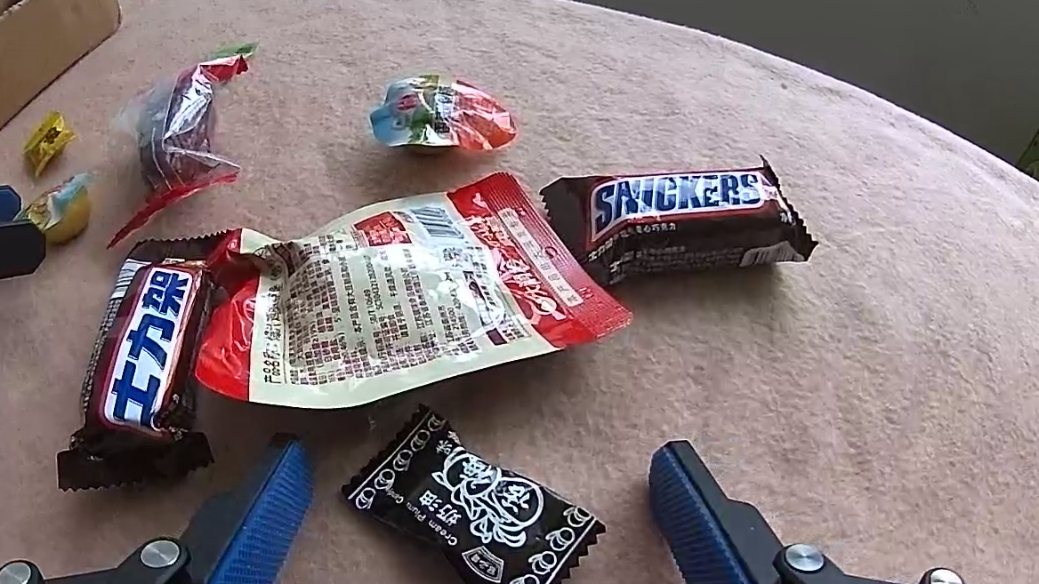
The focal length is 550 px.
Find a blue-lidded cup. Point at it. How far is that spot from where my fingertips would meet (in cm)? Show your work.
Where the fingertips would meet: pixel (479, 451), depth ≈ 12.9 cm
Blue-lidded cup: pixel (441, 114), depth ≈ 17.0 cm
Forward = object depth − fingertip depth = 17.0 − 12.9 = 4.1 cm
Right of the fingertips ≈ -1.2 cm
Down from the fingertips ≈ -9.7 cm
Straight-line distance = √(forward² + right² + down²) = √(4.1² + (-1.2)² + (-9.7)²) = 10.6 cm
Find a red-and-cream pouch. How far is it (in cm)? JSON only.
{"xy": [403, 294], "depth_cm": 13.0}
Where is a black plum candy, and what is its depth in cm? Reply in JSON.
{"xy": [478, 518], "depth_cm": 10.4}
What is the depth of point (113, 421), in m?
0.103
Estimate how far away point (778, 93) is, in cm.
20.8
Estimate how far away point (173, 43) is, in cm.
25.6
